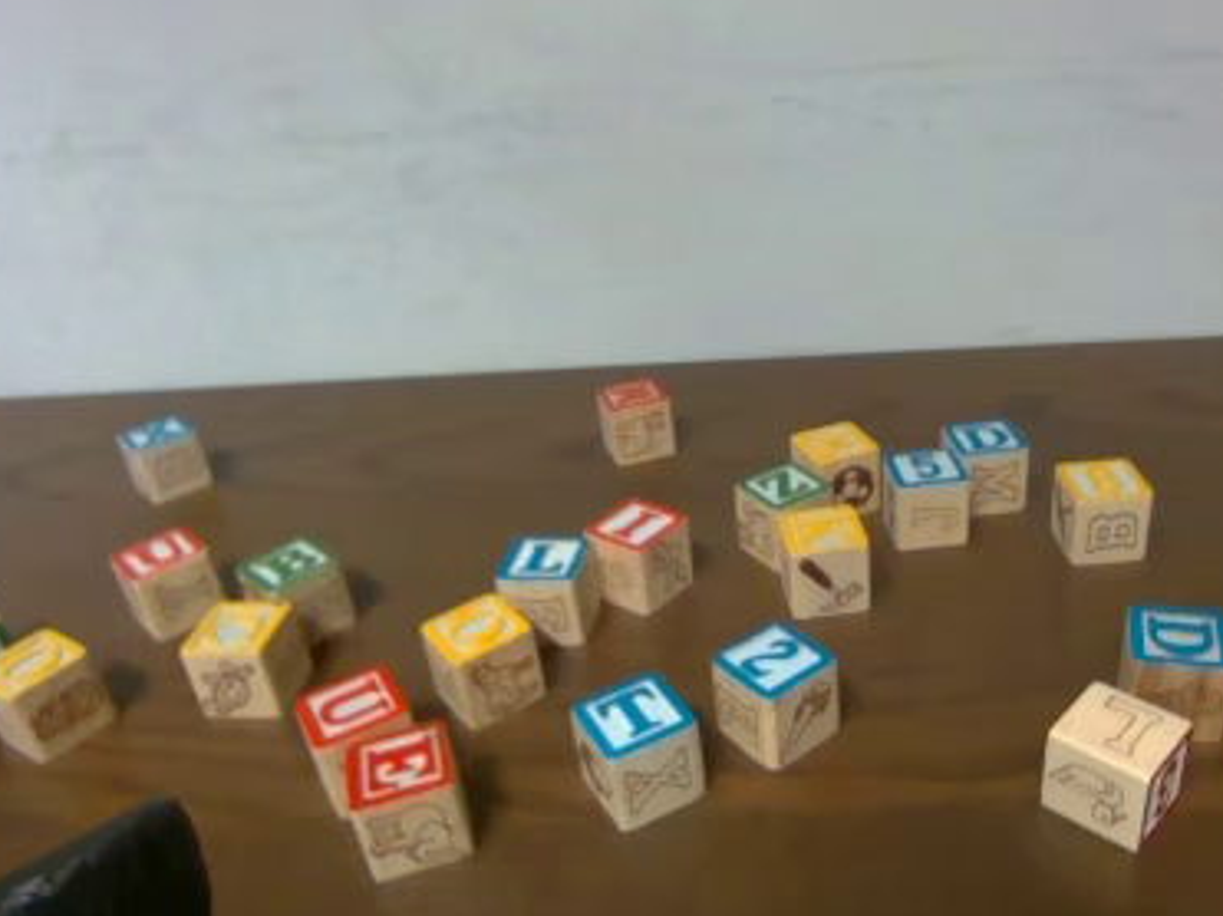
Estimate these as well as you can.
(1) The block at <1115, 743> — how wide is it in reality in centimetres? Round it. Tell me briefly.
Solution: I'd estimate 4 centimeters.
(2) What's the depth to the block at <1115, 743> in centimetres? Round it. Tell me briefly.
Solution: Depth: 30 centimeters.
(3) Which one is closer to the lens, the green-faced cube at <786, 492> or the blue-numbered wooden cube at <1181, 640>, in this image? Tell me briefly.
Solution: The blue-numbered wooden cube sits closer.
